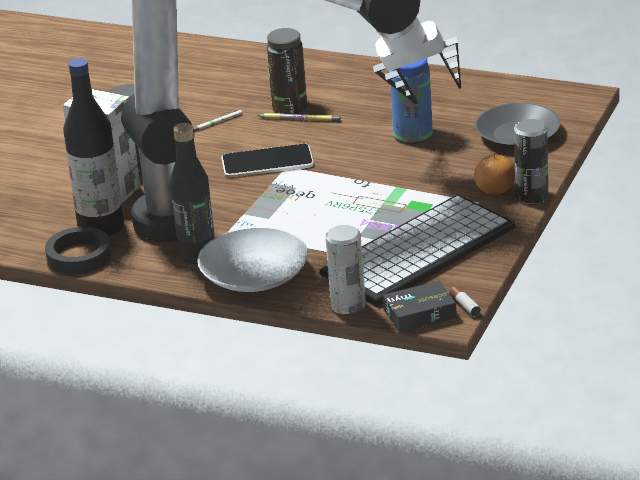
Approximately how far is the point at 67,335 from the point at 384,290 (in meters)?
1.734

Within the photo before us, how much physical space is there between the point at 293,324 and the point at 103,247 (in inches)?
14.03

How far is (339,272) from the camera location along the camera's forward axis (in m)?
3.525

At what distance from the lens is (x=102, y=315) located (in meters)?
5.251

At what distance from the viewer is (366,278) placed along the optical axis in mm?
3624

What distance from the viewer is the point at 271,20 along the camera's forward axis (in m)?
6.420

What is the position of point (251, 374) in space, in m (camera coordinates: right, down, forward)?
(-0.146, 0.287, 5.019)

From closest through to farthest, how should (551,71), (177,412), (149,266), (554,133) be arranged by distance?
(149,266) → (554,133) → (177,412) → (551,71)

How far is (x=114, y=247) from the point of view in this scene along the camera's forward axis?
3.780 meters

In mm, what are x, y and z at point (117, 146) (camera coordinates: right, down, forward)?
(-331, -153, 3843)

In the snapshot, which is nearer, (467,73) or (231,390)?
(467,73)

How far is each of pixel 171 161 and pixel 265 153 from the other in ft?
0.997

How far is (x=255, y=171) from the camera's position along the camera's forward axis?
393.8 centimetres

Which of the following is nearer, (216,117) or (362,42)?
(216,117)

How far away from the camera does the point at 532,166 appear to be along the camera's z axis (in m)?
3.758

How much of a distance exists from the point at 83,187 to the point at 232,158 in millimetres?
321

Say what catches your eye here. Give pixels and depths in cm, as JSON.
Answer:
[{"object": "pen", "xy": [218, 120], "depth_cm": 409.6}, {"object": "box", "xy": [419, 306], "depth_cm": 352.6}]

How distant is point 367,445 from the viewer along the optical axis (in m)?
4.781
